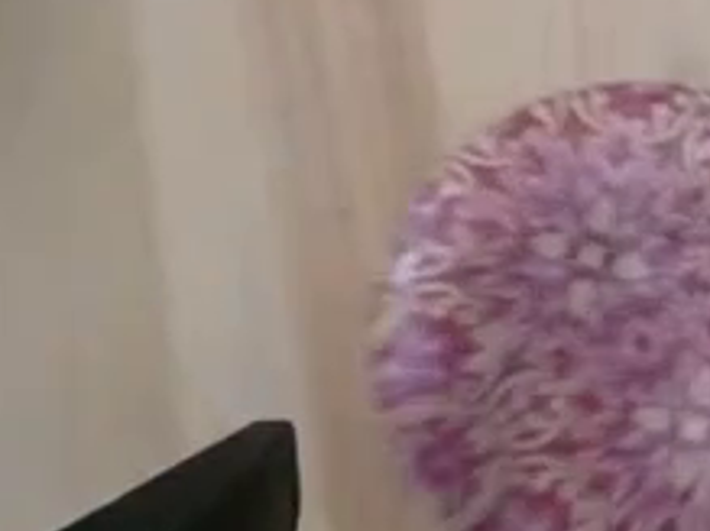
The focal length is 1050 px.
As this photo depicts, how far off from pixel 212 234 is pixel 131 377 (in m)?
0.025

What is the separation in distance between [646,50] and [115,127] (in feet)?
0.268

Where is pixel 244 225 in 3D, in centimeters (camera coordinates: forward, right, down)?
(16.3, -1.6, -0.6)

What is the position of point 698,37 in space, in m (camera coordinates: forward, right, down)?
(0.150, 0.051, -0.034)

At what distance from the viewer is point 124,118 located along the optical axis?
169 mm

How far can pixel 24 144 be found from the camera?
0.172 metres

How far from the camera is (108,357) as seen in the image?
16.6cm

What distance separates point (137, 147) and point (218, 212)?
0.017m

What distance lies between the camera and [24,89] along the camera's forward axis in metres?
0.173

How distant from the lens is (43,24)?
0.173 meters

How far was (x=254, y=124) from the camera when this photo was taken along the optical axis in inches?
6.45

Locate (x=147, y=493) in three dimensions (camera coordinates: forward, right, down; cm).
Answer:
(8.9, -1.7, 1.9)

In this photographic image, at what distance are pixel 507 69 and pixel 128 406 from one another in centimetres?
7.6

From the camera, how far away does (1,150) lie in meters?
0.173

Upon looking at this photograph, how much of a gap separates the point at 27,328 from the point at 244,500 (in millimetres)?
89

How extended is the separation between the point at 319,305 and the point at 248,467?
6.7 centimetres

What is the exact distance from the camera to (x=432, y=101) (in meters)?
0.158

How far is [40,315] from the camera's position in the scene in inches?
6.64
